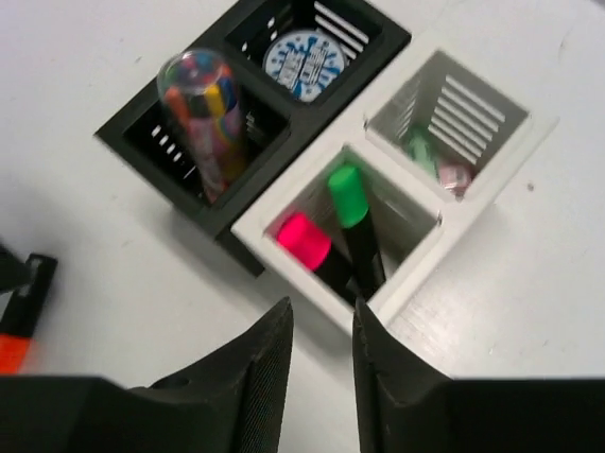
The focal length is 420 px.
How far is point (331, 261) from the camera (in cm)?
28.7
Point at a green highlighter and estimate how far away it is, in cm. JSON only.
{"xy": [345, 185], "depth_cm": 26.1}
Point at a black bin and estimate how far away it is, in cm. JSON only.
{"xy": [283, 124], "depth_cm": 26.3}
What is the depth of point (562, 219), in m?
0.38
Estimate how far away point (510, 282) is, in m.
0.37
